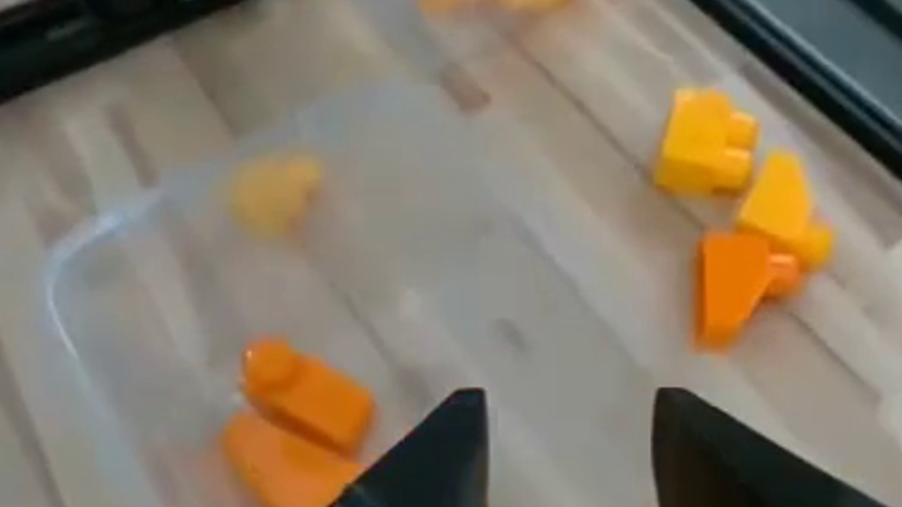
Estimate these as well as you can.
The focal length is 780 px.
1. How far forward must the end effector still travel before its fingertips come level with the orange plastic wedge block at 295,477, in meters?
0.235 m
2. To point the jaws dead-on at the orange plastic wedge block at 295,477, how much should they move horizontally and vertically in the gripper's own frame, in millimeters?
left: 120 mm and down: 165 mm
